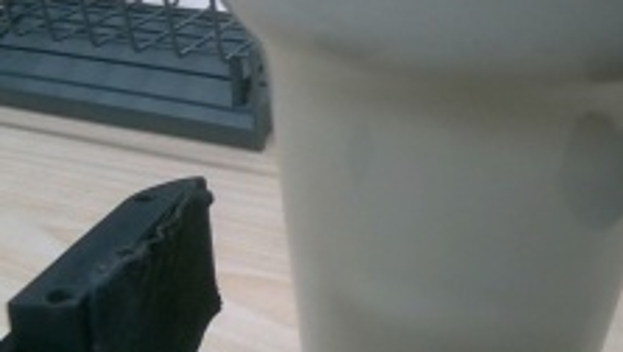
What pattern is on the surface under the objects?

It has a light, streaky wood-grain pattern.

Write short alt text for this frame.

Close-up of a pale cup-shaped container beside a black gripper finger, with a dark wire rack behind.

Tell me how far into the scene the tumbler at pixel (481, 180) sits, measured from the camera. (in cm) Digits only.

9.0

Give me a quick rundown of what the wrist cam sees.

A pale, off-white cup-like container fills the right side, close to the camera. A black gripper finger pokes in at lower left, and a dark rack-like object with metal wires sits behind at upper left. Everything is over a light tabletop.

